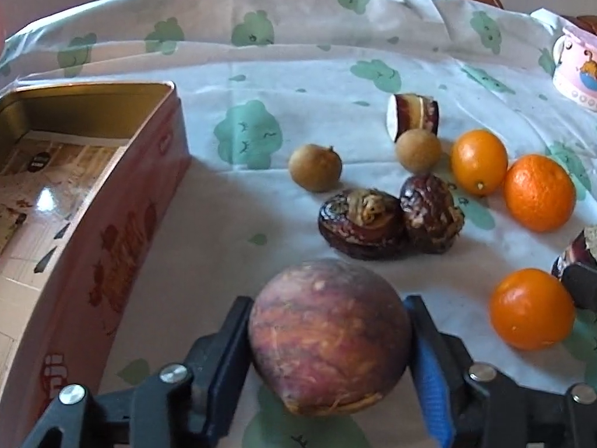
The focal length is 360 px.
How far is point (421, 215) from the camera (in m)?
0.145
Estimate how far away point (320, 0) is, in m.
0.336
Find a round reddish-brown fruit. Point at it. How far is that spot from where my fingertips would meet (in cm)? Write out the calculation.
Where the fingertips would meet: at (327, 307), depth ≈ 13.1 cm
Round reddish-brown fruit: at (330, 330), depth ≈ 8.3 cm
Forward = object depth - fingertip depth = 8.3 - 13.1 = -4.8 cm
Right of the fingertips ≈ 0.1 cm
Down from the fingertips ≈ -0.7 cm
Straight-line distance = √(forward² + right² + down²) = √((-4.8)² + 0.1² + (-0.7)²) = 4.9 cm
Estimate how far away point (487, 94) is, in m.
0.293
